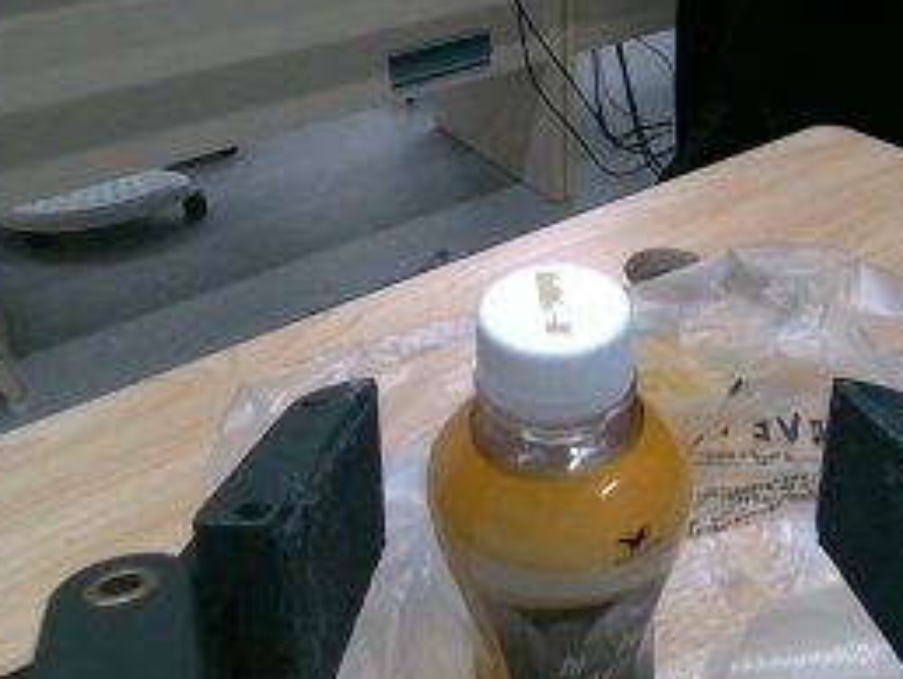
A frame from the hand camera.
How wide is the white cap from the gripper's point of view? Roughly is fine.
about 0.03 meters
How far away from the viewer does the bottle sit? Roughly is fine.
about 0.15 meters
